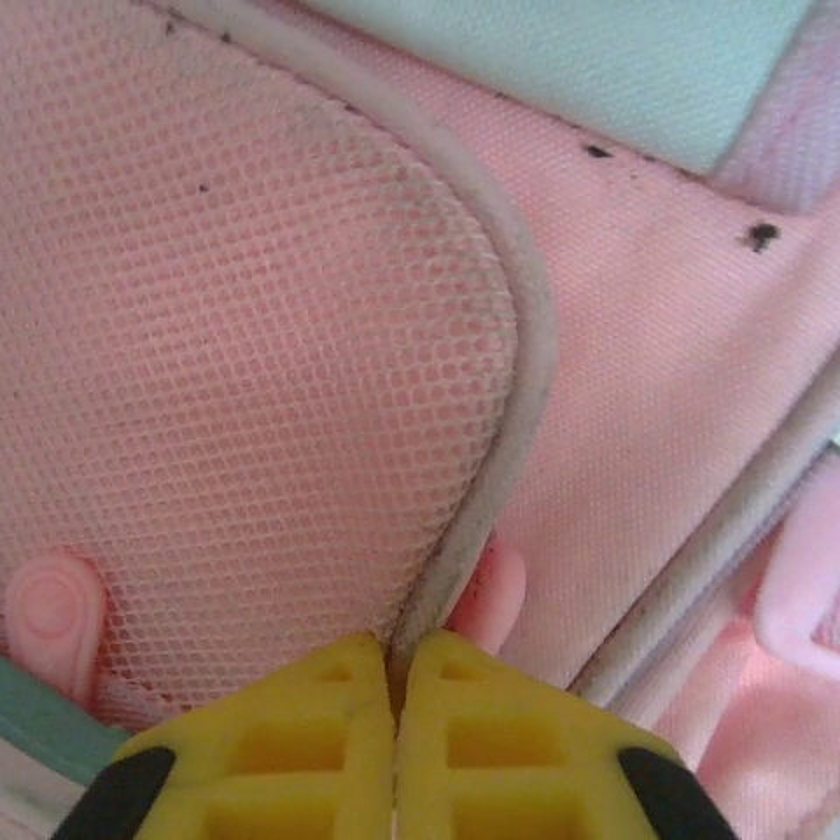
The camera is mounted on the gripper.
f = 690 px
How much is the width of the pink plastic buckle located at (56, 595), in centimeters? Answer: 1.5 centimeters
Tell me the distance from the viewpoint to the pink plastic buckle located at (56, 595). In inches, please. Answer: 3.9 inches
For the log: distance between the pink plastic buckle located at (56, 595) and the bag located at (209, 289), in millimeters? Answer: 50 millimeters
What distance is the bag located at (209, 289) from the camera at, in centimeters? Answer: 9.1 centimeters
